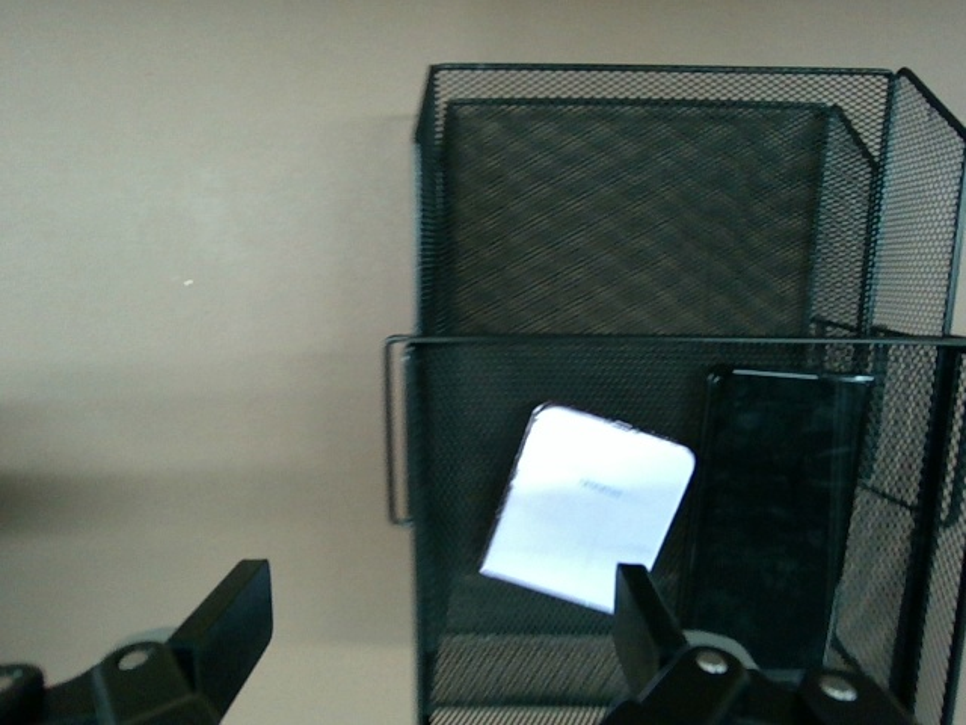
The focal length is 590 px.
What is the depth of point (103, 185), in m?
0.38
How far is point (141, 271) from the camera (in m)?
0.39
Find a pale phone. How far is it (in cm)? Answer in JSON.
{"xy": [587, 506], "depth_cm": 26.6}
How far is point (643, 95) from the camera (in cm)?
36.1
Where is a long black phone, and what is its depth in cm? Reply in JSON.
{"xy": [770, 514], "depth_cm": 26.5}
